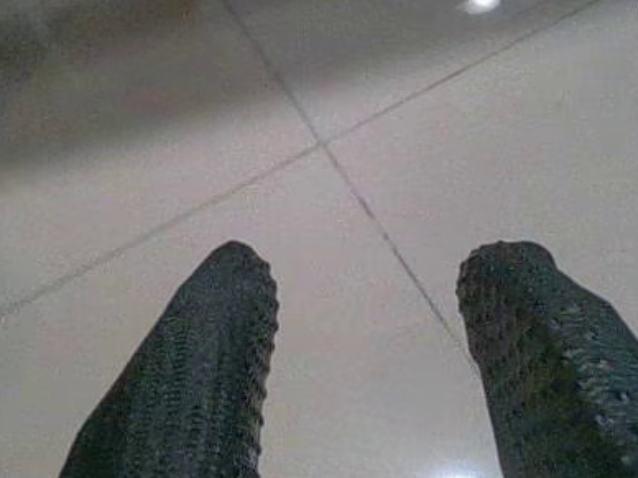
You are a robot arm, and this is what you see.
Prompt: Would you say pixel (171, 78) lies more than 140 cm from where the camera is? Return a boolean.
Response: false

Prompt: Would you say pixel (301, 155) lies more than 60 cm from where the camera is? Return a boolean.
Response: true

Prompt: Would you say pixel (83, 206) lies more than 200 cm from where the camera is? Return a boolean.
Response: false

